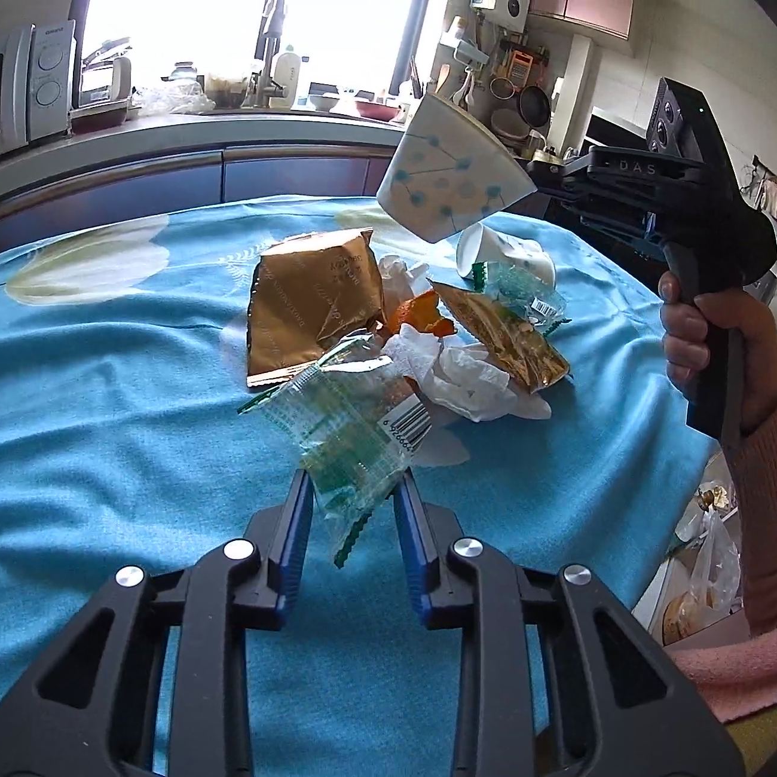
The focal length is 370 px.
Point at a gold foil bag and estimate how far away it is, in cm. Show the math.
Position in the image: (314, 305)
Edges: (247, 316), (382, 292)
Apparent size = √((382 − 247)² + (316 − 292)²) = 137 px
True size ≈ 7.3 cm
Depth = focal length × true size ÷ apparent size = 370 × 7.3 ÷ 137 = 19.7 cm
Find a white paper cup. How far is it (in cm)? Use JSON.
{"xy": [451, 170], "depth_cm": 17.3}
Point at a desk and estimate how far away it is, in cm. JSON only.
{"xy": [47, 418], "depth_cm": 13.4}
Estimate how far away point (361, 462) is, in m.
0.119
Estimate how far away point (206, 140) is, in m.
0.456
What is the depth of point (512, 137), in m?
1.492
